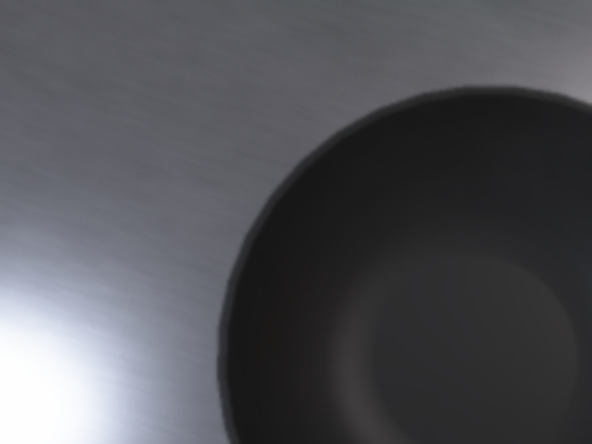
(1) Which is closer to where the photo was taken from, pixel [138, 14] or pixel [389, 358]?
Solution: For pixel [138, 14] versus pixel [389, 358], closer to the camera is pixel [389, 358].
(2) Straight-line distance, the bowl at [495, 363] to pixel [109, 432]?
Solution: distance from the bowl at [495, 363] to pixel [109, 432] is roughly 14.9 centimetres
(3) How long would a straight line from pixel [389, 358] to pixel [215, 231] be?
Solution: The Euclidean distance from pixel [389, 358] to pixel [215, 231] measures 8.5 centimetres.
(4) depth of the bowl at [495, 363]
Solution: The distance between the camera and the bowl at [495, 363] comes out to 25.8 centimetres.
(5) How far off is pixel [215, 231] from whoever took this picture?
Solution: From the viewpoint of this photo, pixel [215, 231] is 28.2 centimetres away.
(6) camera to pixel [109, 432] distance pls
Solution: From the viewpoint of this photo, pixel [109, 432] is 26.8 centimetres away.
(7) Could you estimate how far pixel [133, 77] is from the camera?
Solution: The camera sees pixel [133, 77] at a depth of 29.9 centimetres.
